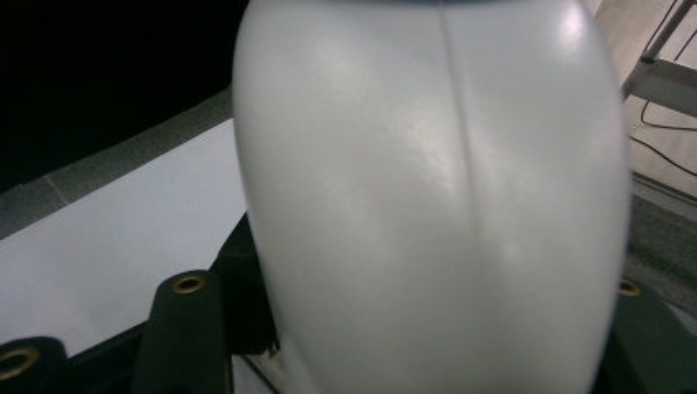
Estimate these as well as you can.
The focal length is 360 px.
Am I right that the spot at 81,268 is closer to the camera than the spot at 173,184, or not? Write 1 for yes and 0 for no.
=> 1
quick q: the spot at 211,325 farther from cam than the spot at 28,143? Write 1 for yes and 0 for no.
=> 0
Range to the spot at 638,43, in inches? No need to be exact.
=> 77 inches.
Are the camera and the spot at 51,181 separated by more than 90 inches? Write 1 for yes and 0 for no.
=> 0
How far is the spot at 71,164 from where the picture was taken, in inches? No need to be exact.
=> 54 inches.
